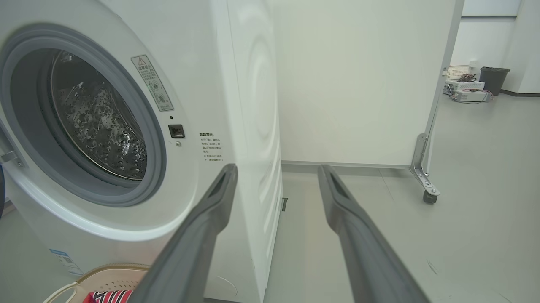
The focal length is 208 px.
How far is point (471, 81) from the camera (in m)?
2.202
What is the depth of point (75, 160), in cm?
44.6
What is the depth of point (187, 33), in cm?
23.2
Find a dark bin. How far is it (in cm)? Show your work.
Position in the image: (493, 79)
Opposite edges: (491, 93), (495, 68)
Apparent size = √((495 - 491)² + (93 - 68)²) = 25 px
True size ≈ 26.5 cm
Depth = focal length · true size / apparent size = 208 · 26.5 / 25 = 220.5 cm
